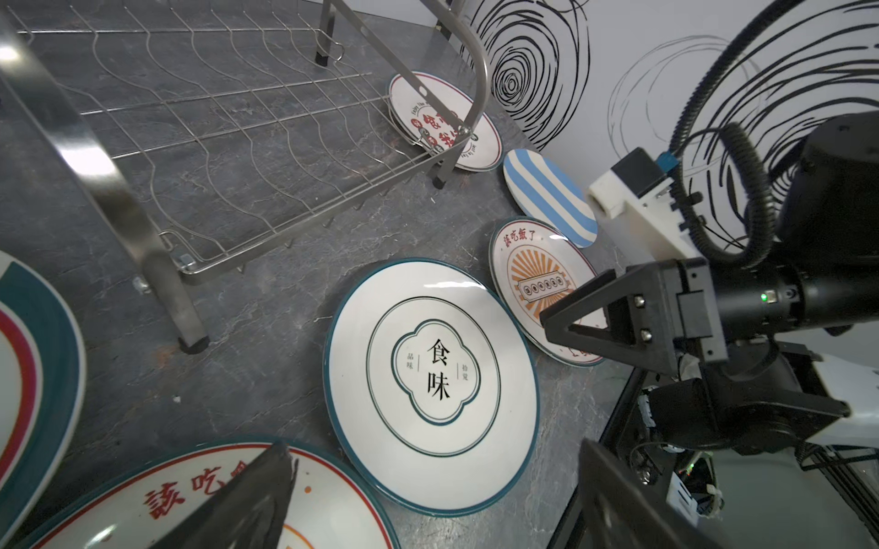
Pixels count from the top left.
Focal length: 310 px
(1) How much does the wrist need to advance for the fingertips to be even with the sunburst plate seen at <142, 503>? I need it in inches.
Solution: 1.2
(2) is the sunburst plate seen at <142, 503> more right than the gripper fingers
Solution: no
